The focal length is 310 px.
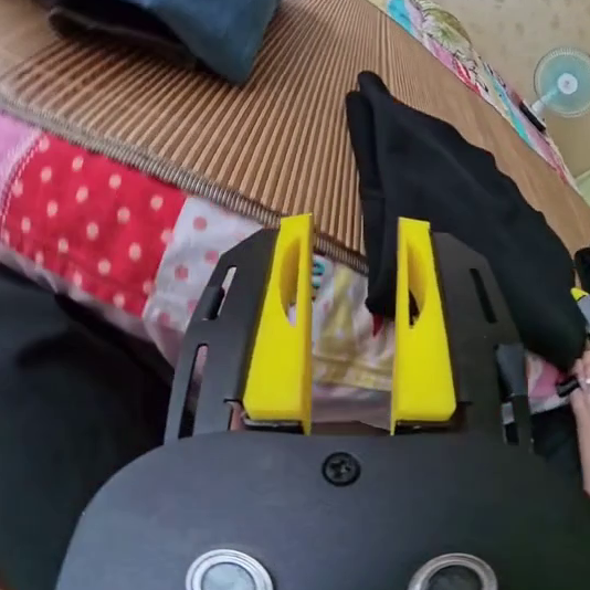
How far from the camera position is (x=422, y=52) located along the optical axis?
0.717m

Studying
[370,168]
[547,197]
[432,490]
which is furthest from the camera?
[547,197]

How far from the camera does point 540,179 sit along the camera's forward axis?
2.669 feet

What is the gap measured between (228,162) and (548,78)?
1.964 meters

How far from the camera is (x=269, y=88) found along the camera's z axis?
321mm

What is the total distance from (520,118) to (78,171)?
1.758m

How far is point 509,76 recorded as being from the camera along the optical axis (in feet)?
4.252

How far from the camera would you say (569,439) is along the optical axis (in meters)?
0.406

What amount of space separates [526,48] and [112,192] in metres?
2.186

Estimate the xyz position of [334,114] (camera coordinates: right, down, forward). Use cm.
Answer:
(4.5, -23.6, 36.2)

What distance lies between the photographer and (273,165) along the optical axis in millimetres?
283

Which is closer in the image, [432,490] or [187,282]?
[432,490]

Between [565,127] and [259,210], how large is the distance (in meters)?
2.511

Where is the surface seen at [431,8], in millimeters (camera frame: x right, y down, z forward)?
(629, -1410, 999)

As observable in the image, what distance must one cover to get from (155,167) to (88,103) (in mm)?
93

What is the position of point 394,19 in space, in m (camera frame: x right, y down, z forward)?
(0.309, -0.936, 0.748)

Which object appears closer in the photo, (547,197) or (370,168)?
(370,168)

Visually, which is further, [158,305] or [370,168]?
[370,168]

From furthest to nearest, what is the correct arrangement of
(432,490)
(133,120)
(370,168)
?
(370,168) > (133,120) > (432,490)

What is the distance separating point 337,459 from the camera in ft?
0.183

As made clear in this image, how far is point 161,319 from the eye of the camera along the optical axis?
0.753 ft

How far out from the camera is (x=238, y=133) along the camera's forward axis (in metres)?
0.276

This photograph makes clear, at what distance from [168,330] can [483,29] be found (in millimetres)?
2083
